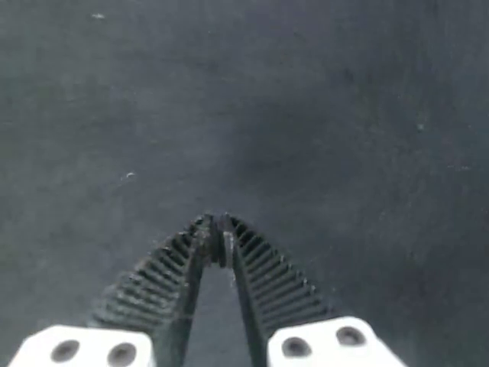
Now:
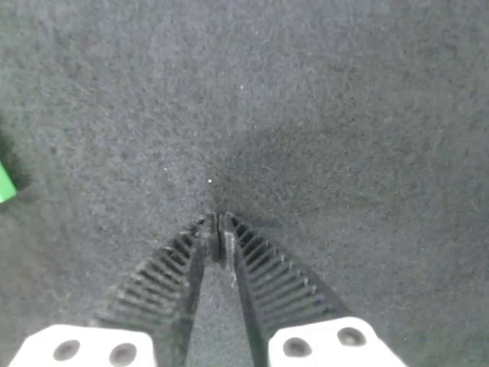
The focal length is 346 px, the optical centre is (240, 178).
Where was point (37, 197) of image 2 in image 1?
out of view
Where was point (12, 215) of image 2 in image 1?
out of view
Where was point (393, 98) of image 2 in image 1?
[263, 76]
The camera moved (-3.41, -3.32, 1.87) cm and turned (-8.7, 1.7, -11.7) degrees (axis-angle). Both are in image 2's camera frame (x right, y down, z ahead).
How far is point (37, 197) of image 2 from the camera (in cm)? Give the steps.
In image 1: out of view, so can't triangulate
Depth ≈ 12.2 cm
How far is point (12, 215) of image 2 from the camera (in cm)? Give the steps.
In image 1: out of view, so can't triangulate
Depth ≈ 12.4 cm
